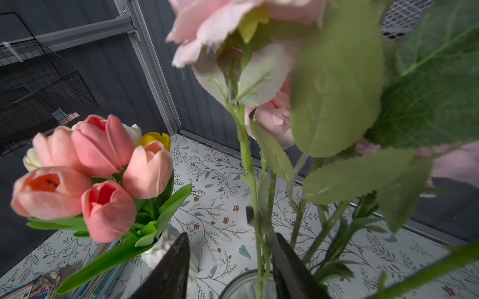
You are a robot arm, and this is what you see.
Relative to where the hand is now, is the pink tulip bloom at (49,190) left or right? I'm going with left.
What translation, sideways and vertical only, points the jaws at the white vase? Give it in cm. 11.2 centimetres left and 14.6 centimetres down to line up with the white vase.
I want to point straight at the pink tulip bloom at (49,190). In my camera view, up or down? Needs to go up.
Self-check: in my camera frame, up or down to aim at the pale pink peony at (207,20)? Up.
